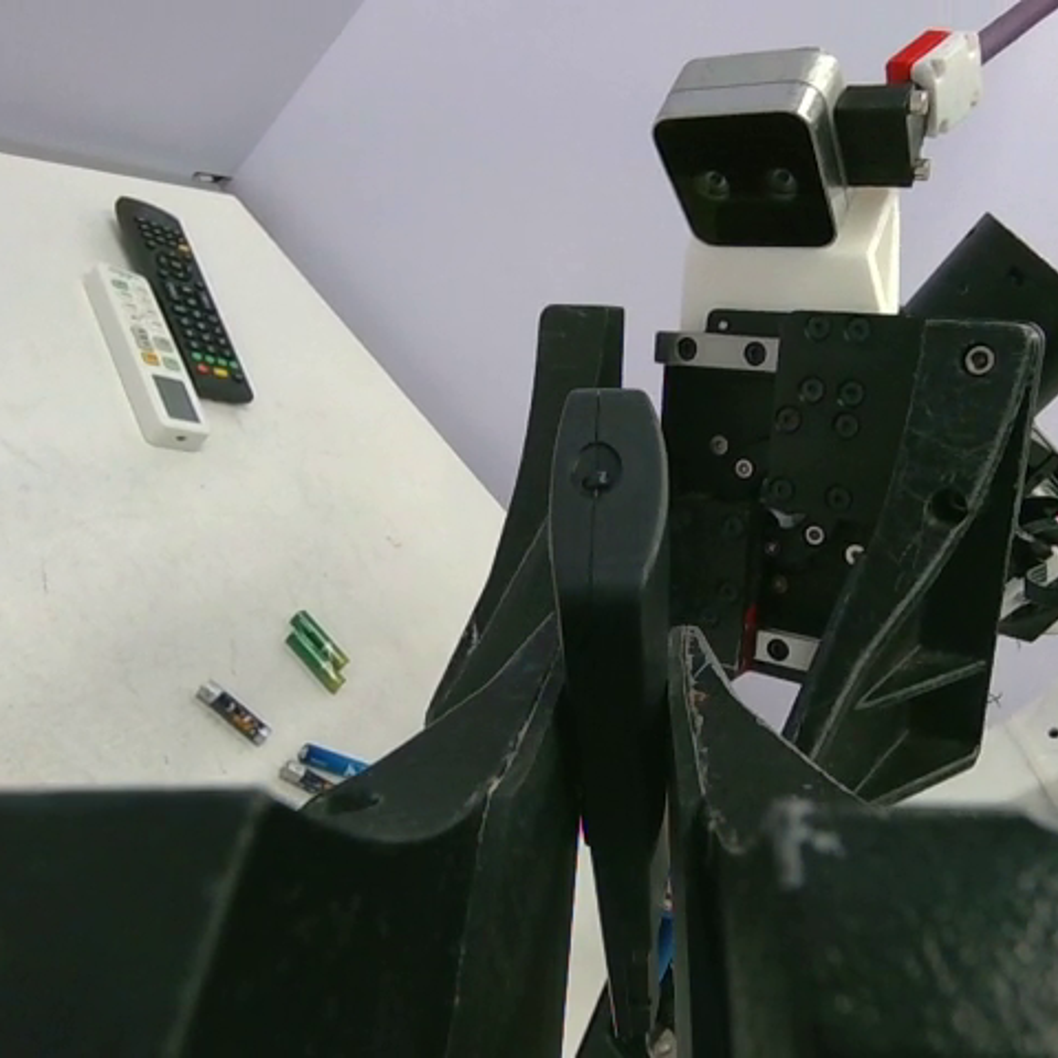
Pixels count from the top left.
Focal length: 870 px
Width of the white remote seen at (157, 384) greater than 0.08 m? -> No
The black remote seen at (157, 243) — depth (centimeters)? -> Close to 64.0 cm.
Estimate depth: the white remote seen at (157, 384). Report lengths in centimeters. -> 54.9 cm.
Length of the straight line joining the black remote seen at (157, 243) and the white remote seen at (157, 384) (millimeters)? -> 161 mm or so.
